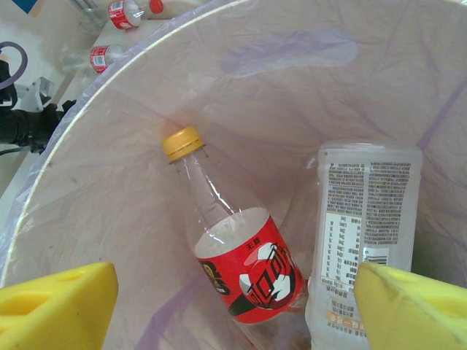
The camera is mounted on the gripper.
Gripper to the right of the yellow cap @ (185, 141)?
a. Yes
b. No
a
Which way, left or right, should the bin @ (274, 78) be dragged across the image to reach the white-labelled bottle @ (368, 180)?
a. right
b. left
a
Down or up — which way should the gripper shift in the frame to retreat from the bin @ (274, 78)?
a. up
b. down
b
